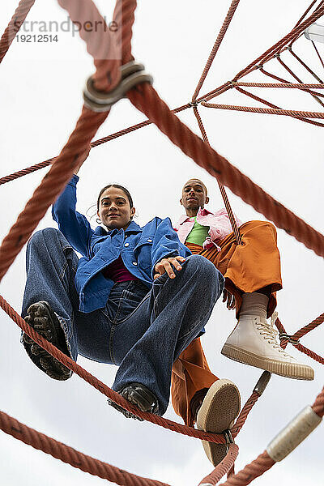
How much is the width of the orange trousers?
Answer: about 0.36 m
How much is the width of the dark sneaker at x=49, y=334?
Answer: about 0.12 m
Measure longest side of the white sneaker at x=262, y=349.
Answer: about 0.30 m
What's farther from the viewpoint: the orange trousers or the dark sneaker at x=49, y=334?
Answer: the orange trousers
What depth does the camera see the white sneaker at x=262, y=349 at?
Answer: about 2.90 m
